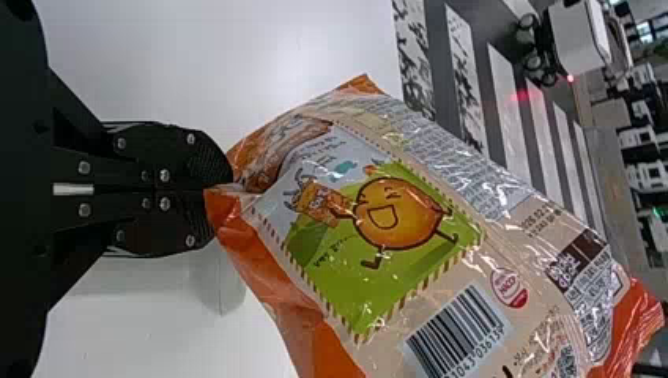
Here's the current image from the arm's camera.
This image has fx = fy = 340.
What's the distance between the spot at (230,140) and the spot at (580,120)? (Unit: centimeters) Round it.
Close to 637 cm.
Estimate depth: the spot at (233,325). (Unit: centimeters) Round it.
It's 31 cm away.
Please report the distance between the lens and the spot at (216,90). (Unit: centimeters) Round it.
Roughly 34 cm from the viewpoint.
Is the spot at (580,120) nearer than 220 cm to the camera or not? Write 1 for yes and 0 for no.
0
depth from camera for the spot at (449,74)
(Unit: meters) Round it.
Somewhere near 2.47 m.
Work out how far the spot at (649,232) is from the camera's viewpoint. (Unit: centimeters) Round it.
It's about 674 cm away.
